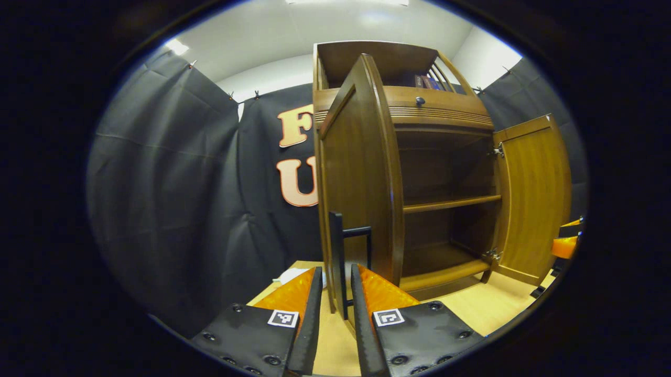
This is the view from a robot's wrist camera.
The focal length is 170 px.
Question: distance camera pixel [245, 286]
Options: 8 cm | 36 cm | 75 cm | 17 cm
Answer: 75 cm

Question: Say the depth of pixel [272, 122].
Options: 333 cm | 102 cm | 184 cm | 57 cm
Answer: 102 cm

Question: closer to camera: pixel [313, 261] or pixel [369, 290]?
Options: pixel [369, 290] | pixel [313, 261]
Answer: pixel [369, 290]

